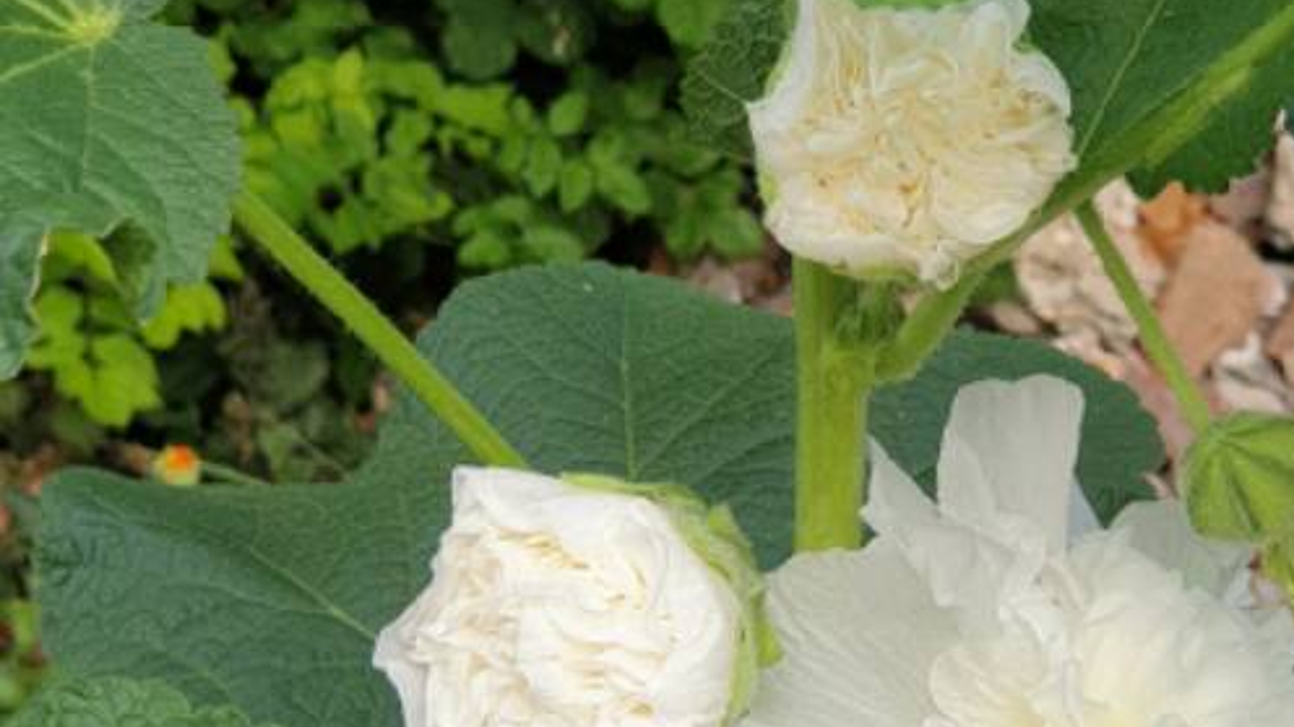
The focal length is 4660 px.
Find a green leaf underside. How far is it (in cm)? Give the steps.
Position in the image: (381, 530)
Edge pixels: (53, 639), (1123, 389)
Span in pixels = sqrt((1123 - 53)^2 + (639 - 389)^2) = 1099 px
True span ≈ 23.4 cm
Distance = focal length * true span / span in pixels = 4660 * 23.4 / 1099 = 99.2 cm
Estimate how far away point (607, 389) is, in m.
1.01
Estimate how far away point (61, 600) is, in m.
0.94
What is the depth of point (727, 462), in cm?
100.1
